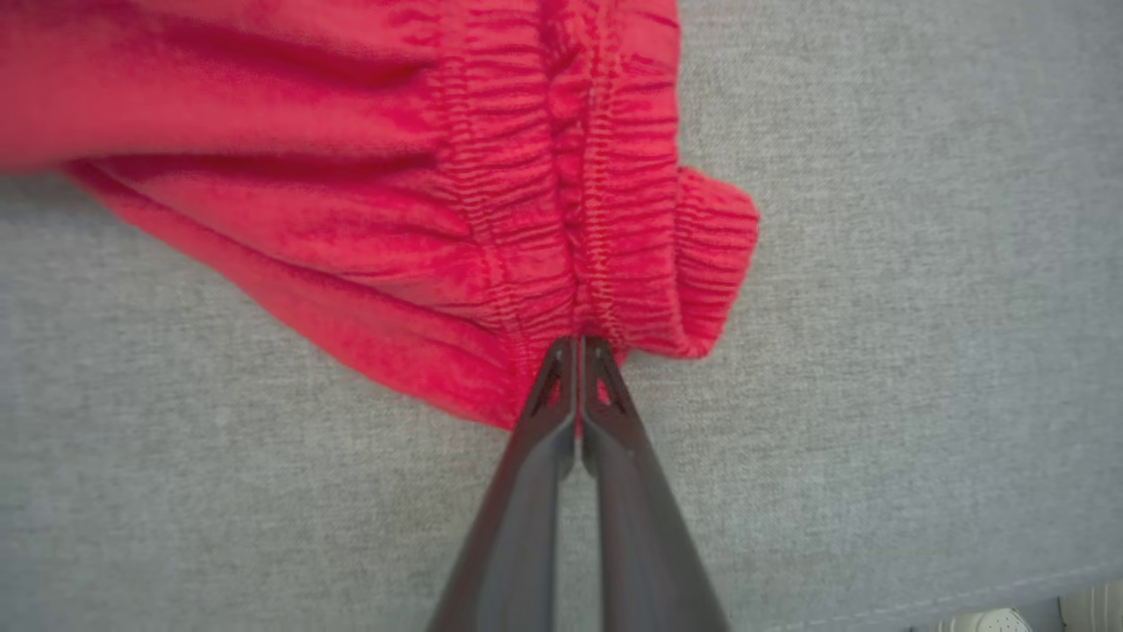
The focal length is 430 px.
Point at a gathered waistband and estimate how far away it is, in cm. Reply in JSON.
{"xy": [605, 220], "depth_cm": 8.8}
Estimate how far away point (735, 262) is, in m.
0.094
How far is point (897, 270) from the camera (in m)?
0.111
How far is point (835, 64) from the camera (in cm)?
11.4
